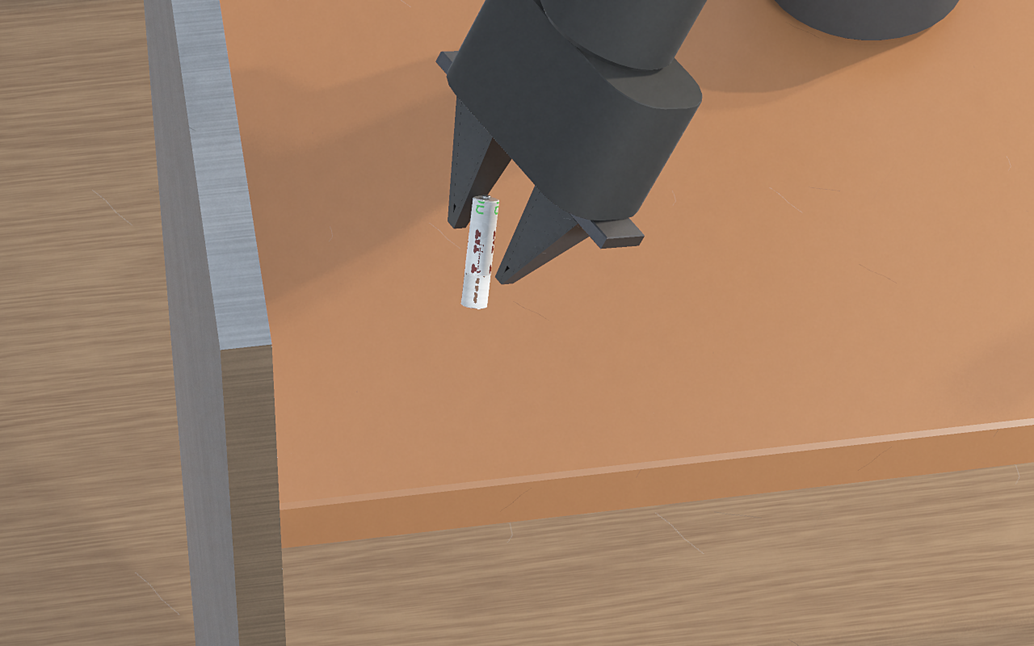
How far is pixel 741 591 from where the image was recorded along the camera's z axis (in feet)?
8.021

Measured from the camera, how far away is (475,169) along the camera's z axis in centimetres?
137.9

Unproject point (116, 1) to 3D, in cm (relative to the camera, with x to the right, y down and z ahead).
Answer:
(-32.4, -26.1, 282.1)

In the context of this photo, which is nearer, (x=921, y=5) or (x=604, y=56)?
(x=604, y=56)

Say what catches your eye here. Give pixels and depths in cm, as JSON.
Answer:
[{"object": "battery", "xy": [480, 252], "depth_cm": 138.5}]

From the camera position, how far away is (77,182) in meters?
2.689

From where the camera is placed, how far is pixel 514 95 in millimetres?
1336

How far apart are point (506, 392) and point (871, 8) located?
0.891 feet

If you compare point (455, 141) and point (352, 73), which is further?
point (352, 73)

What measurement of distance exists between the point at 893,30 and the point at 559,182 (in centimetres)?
34.4

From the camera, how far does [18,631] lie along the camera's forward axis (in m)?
2.408

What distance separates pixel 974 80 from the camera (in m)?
1.609

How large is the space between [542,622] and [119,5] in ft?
2.293

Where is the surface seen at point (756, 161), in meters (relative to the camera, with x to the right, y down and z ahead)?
(0.108, -0.073, 1.572)

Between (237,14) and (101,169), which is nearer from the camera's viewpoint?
(237,14)

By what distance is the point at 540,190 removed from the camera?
132.9 centimetres

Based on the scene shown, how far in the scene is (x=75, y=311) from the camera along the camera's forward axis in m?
2.602

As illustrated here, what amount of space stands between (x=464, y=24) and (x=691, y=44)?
106 millimetres
